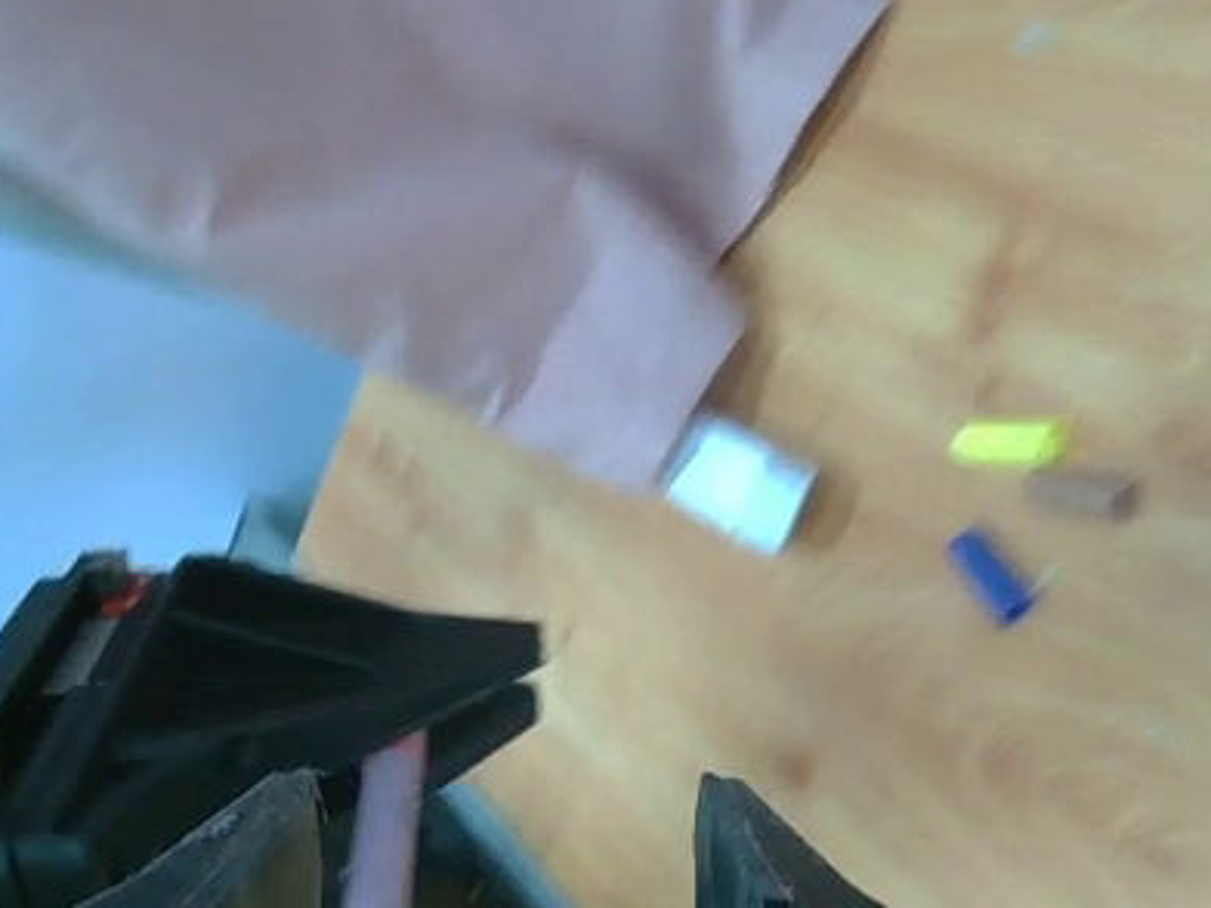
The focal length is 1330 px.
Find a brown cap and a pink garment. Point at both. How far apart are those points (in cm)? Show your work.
Brown cap: at (1067, 489), depth ~ 39.2 cm
Pink garment: at (430, 109), depth ~ 49.4 cm
Offset in the image plane ~ 25.0 cm
Depth offset = 49.4 - 39.2 = 10.2 cm
Distance = sqrt(offset in the image plane**2 + depth offset**2) = sqrt(25.0**2 + 10.2**2) = 27.0 cm
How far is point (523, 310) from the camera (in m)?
0.48
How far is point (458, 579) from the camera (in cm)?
61.7
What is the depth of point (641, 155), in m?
0.52
